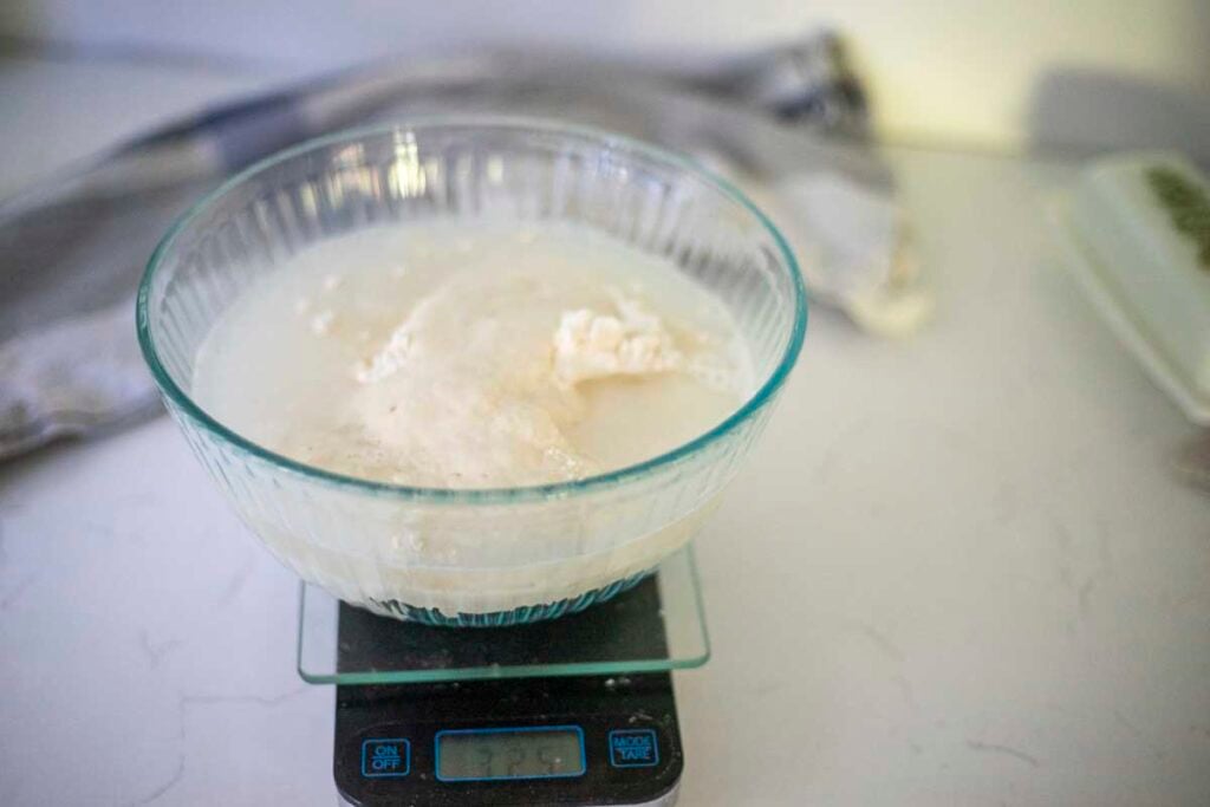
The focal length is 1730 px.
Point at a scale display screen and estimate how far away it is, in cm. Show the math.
Position in the image: (509, 753)
Opposite edges: (437, 756), (584, 750)
Apparent size = √((584 - 437)² + (756 - 750)²) = 147 px
Real size ≈ 5.2 cm
Distance = focal length × real size / apparent size = 1730 × 5.2 / 147 = 61.2 cm
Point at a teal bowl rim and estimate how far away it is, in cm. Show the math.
Position in the image: (473, 493)
Opposite edges: (140, 323), (802, 313)
Apparent size = √((802 - 140)² + (323 - 313)²) = 662 px
Real size ≈ 22.1 cm
Distance = focal length × real size / apparent size = 1730 × 22.1 / 662 = 57.8 cm
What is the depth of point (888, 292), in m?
0.822
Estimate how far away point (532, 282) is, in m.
0.691
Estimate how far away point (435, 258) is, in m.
0.715
